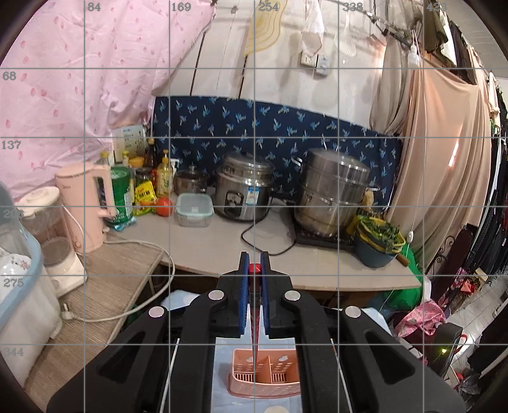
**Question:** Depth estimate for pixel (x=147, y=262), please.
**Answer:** 47.0 cm.

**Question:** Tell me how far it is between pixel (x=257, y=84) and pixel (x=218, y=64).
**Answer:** 25.8 cm.

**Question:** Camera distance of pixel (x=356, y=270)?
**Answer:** 65.7 cm.

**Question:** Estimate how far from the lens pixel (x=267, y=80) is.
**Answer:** 91.8 cm.

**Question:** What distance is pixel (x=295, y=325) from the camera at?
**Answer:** 6.4 cm.

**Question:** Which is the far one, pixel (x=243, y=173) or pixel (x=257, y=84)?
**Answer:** Pixel (x=257, y=84).

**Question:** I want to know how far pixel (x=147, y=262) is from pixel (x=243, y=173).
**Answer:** 47.3 cm.

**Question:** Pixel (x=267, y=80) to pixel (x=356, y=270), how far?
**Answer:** 103.0 cm.

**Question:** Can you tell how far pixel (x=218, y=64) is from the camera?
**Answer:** 87.9 cm.

